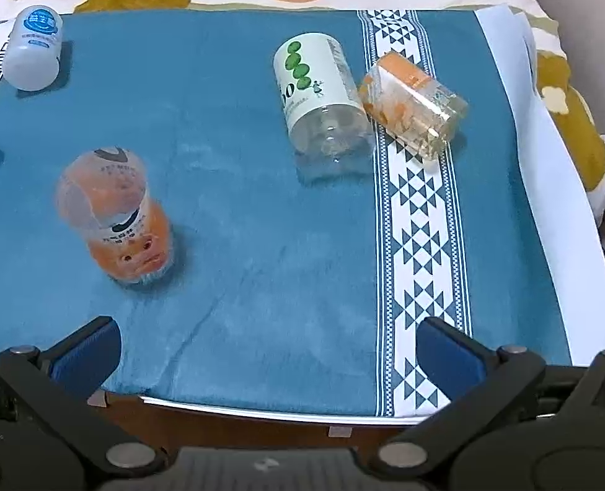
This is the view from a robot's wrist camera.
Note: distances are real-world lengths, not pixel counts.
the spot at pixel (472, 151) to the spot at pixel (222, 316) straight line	10.1 inches.
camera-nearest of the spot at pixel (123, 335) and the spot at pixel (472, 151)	The spot at pixel (123, 335).
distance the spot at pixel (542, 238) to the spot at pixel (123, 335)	12.2 inches.
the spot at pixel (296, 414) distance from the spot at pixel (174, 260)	5.6 inches.
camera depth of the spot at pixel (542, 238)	12.2 inches.
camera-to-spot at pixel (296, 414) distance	11.5 inches.
